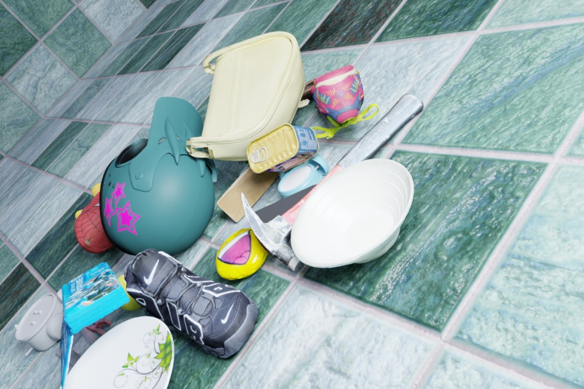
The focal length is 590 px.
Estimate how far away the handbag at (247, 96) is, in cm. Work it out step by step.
Endpoints: (244, 40), (244, 161)
Physical span ≈ 20.8 cm
Span in pixels = 161 − 40 = 121 px
Depth = focal length × physical span / span in pixels = 590 × 20.8 / 121 = 101.4 cm
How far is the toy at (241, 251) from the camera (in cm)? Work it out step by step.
Endpoints: (217, 272), (260, 242)
Physical span ≈ 8.0 cm
Span in pixels = √((260 − 217)² + (272 − 242)²) = 52 px
Depth = focal length × physical span / span in pixels = 590 × 8.0 / 52 = 90.8 cm
